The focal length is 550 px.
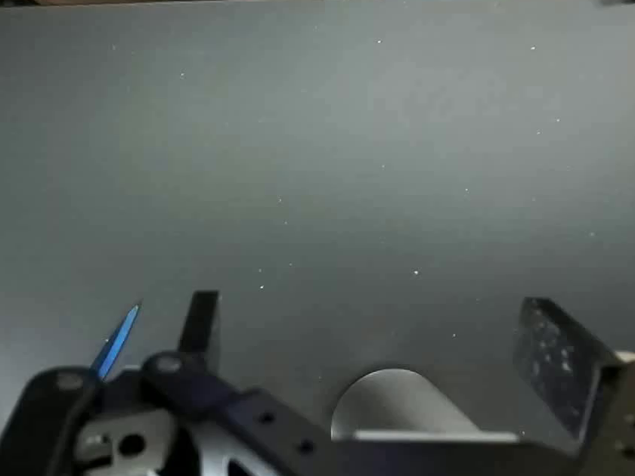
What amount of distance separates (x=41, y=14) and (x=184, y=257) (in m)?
0.202

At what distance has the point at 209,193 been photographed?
0.413 meters

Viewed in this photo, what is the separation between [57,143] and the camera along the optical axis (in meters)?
0.393

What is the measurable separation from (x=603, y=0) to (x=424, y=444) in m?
0.462

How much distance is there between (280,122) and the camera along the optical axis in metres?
0.418

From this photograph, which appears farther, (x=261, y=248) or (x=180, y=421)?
(x=261, y=248)

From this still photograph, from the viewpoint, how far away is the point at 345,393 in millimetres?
436

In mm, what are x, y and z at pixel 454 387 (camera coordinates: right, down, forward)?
(109, 120, 453)

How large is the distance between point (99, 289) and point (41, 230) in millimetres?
60

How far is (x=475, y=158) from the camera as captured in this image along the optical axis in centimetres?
44.4

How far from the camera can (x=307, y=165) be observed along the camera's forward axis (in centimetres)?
42.4

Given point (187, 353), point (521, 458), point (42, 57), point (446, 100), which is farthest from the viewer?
point (446, 100)

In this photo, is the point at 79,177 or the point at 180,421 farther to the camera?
the point at 79,177

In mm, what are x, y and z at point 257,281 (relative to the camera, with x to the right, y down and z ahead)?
(-47, 34, 423)

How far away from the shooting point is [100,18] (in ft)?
1.289

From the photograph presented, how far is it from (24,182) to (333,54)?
0.248 meters

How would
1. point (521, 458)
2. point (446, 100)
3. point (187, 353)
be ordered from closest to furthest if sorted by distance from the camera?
1. point (521, 458)
2. point (187, 353)
3. point (446, 100)

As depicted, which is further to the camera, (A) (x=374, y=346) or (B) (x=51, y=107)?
(A) (x=374, y=346)

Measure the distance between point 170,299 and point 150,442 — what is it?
1.023 feet

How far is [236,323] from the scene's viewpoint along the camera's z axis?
0.422 meters

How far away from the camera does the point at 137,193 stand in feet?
1.328

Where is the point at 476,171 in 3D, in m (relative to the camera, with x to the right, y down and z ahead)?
(0.122, -0.052, 0.445)

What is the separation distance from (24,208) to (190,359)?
1.107 ft
